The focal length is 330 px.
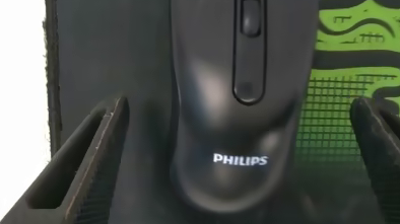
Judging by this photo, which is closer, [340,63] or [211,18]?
[211,18]

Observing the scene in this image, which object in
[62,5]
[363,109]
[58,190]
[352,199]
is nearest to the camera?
[58,190]

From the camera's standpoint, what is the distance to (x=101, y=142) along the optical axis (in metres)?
0.10

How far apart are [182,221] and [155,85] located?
0.223 feet

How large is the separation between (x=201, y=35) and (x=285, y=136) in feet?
0.16

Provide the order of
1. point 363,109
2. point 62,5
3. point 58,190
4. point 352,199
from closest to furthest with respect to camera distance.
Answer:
point 58,190 → point 363,109 → point 62,5 → point 352,199

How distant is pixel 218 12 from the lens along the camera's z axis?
0.388 feet

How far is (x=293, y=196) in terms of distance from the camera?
0.16 meters

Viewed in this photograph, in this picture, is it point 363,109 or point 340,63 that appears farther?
point 340,63

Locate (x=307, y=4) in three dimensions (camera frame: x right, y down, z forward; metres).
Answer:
(0.041, -0.041, 0.122)

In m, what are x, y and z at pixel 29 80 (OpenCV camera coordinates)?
(-0.073, -0.014, 0.145)

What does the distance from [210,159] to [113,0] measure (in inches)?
3.09

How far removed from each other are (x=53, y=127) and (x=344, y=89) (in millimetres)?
136

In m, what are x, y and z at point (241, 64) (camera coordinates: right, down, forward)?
(0.015, -0.017, 0.117)

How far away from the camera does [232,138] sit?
0.392 feet

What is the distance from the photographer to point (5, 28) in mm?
140

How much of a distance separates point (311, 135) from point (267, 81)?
0.05 metres

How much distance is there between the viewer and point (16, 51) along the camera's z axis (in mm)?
142

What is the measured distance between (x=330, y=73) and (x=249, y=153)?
0.06m

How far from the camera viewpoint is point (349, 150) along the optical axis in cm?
16.0

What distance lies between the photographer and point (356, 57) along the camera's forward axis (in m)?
0.15

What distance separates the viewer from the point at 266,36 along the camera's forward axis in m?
0.12

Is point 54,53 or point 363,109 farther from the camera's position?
point 54,53
